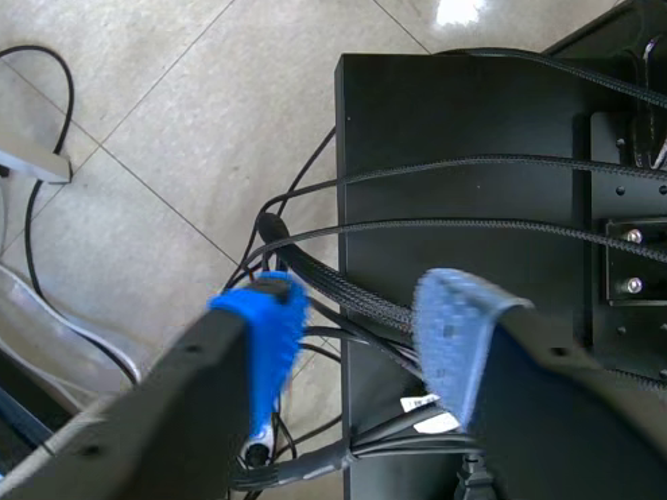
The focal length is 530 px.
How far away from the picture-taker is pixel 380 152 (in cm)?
34.2

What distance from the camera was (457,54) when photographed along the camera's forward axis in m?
0.350

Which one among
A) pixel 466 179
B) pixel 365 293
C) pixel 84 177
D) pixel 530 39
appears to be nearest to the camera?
pixel 365 293

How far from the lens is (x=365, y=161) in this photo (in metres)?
0.341

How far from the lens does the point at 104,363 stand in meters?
0.796

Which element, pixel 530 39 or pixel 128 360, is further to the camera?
pixel 530 39

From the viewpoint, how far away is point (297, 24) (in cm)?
83.1

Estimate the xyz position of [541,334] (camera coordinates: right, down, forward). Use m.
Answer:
(0.035, 0.014, 0.090)

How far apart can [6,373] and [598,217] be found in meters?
0.769

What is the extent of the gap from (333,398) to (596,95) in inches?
24.12

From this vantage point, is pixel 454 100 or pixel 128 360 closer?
pixel 454 100

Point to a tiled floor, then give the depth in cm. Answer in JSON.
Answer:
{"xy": [194, 99], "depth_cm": 81.3}

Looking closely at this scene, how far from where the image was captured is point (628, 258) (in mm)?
342

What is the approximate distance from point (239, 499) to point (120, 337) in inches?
12.46

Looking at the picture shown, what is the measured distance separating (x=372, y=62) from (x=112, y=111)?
1.936 feet

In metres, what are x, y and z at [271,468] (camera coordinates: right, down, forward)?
(-0.044, 0.154, 0.366)

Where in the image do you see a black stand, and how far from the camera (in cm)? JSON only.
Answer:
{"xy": [476, 142], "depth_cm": 34.9}

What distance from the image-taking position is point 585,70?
0.287 metres

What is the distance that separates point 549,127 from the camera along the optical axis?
0.355 meters
